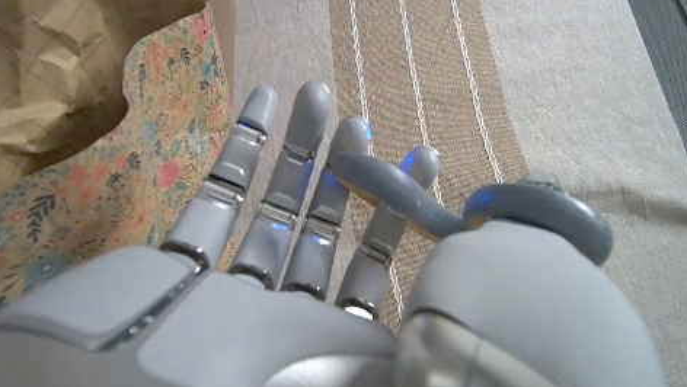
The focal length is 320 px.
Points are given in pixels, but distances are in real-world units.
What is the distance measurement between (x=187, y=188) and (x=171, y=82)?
86mm

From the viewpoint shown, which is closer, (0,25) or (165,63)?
(0,25)

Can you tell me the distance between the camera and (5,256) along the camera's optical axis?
5.47 inches

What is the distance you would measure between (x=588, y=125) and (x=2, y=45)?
74.4cm

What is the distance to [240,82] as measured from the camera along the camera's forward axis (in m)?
0.725

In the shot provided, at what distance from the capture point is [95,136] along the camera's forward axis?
0.765 ft

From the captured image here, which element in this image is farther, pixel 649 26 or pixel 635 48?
pixel 649 26

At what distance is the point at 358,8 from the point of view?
737 mm

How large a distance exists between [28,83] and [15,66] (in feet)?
0.033

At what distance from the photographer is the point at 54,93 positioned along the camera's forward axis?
0.663ft

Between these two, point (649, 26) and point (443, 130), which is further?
point (649, 26)

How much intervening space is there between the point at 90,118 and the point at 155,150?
4.1 centimetres

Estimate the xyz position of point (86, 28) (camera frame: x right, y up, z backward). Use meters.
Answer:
(-0.161, 0.095, -0.213)

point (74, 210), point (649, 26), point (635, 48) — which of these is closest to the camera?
point (74, 210)

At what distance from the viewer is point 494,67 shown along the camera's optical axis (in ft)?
2.125

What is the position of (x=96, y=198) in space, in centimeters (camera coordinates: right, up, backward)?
(-12.2, -0.3, -16.3)

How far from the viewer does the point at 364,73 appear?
0.687 m

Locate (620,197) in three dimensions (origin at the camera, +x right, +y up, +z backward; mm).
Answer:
(462, -7, -529)

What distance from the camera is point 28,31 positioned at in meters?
0.181

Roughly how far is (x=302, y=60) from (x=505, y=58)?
0.417 m

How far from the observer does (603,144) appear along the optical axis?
0.568m

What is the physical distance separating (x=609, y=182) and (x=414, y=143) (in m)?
0.330

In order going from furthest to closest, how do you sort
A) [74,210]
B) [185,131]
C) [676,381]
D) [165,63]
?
[676,381] > [185,131] > [165,63] > [74,210]
